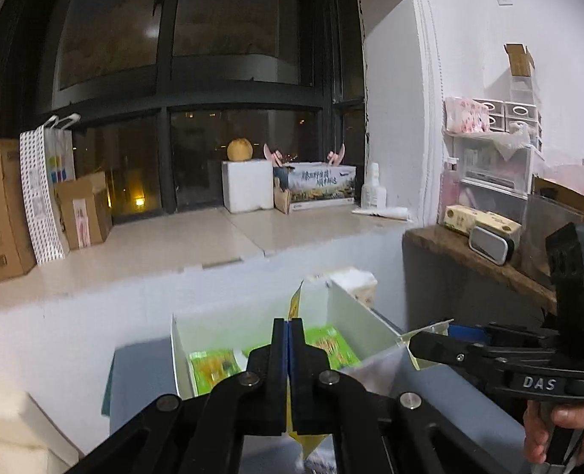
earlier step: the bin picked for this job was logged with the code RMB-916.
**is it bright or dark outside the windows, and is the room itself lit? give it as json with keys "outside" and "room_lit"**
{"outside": "dark", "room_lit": true}

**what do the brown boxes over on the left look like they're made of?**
cardboard

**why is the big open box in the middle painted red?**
it isn't red, the big open box is white.

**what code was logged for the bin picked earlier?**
the bin was logged with the code RMB-916.

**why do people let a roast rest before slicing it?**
resting helps the meat hold on to its juices when it's cut.

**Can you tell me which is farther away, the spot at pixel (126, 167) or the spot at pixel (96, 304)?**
the spot at pixel (126, 167)

